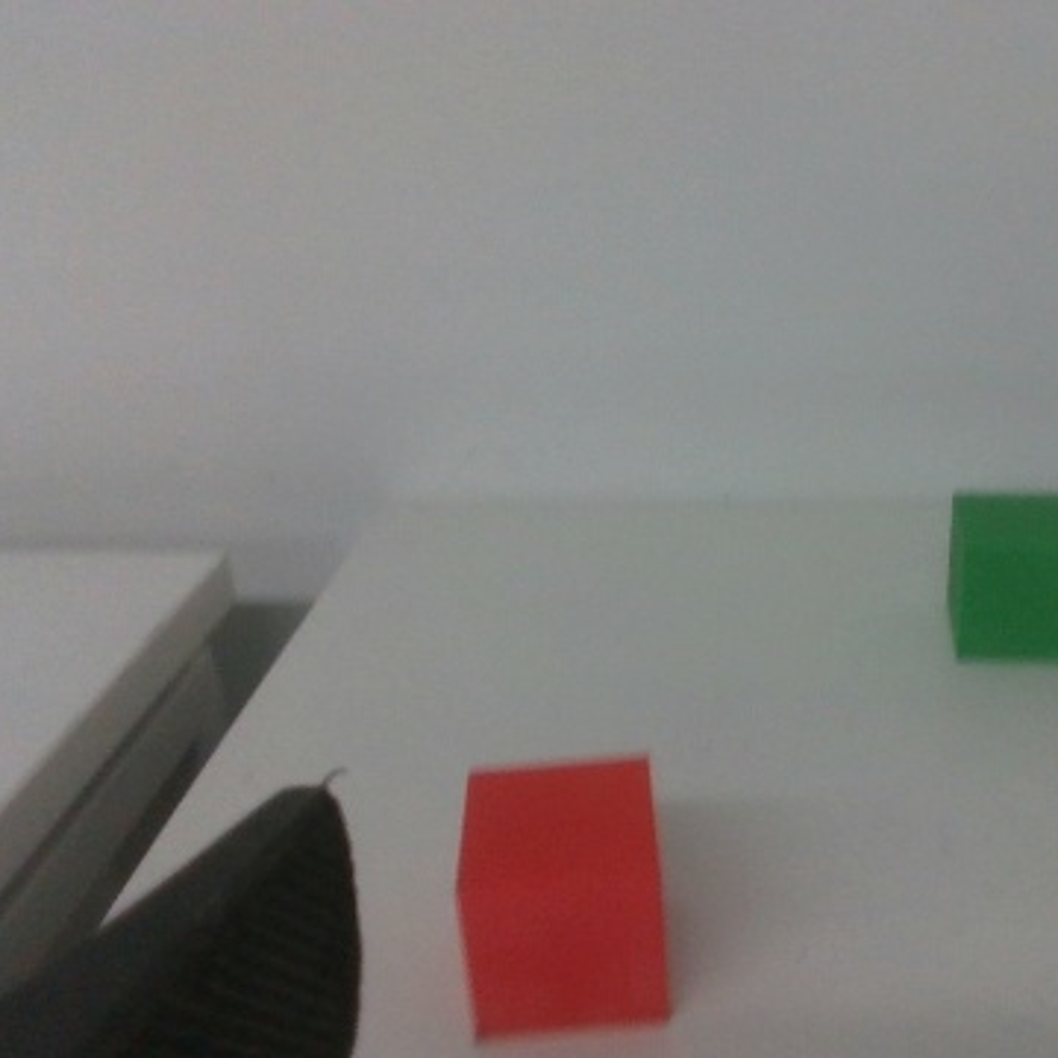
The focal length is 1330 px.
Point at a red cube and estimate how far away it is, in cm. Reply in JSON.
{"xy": [556, 871], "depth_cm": 32.5}
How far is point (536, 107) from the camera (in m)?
0.565
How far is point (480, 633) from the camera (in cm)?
53.7
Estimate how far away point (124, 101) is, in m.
0.571
